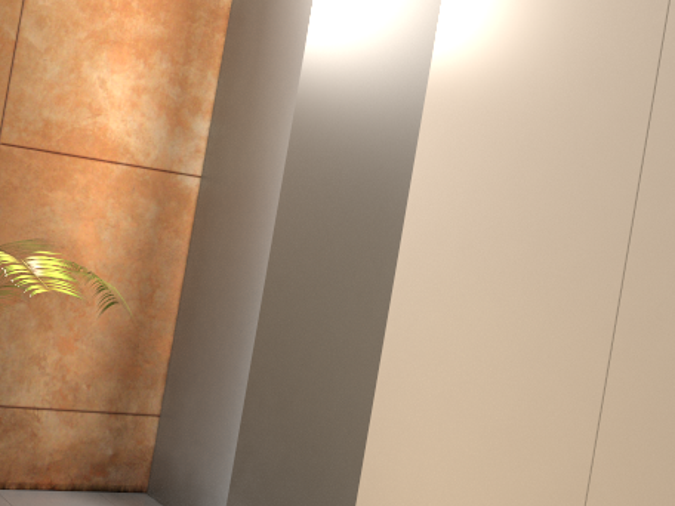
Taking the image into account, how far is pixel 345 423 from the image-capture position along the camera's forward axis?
3906 mm

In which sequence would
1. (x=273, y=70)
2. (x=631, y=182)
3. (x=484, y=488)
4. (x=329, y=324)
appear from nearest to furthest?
(x=631, y=182), (x=484, y=488), (x=329, y=324), (x=273, y=70)

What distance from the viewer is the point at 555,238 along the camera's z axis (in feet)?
9.95

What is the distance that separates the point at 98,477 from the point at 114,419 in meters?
0.22

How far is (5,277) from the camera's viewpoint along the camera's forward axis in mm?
4583

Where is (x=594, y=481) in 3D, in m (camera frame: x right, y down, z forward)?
(0.54, 0.48, 2.86)

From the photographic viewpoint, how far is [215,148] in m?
4.88

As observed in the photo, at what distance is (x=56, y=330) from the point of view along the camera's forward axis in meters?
4.72

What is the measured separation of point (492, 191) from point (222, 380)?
1715mm

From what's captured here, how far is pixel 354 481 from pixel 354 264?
2.07 ft

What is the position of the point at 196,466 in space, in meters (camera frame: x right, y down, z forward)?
(-0.50, 0.76, 4.72)

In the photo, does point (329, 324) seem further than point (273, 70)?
No

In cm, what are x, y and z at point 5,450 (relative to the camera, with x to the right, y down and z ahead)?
(-118, 70, 468)

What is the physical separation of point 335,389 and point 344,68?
3.22 ft

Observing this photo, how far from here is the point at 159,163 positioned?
4.85 metres

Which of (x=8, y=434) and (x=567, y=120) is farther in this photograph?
(x=8, y=434)

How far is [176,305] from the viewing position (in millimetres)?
4975

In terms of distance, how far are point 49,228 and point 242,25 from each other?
1.03m

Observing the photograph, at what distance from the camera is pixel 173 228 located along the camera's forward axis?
16.1 ft

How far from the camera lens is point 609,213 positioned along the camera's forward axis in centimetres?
290

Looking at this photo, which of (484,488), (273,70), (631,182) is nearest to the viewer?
(631,182)

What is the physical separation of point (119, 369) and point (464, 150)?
80.1 inches

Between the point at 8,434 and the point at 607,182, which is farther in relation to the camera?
the point at 8,434
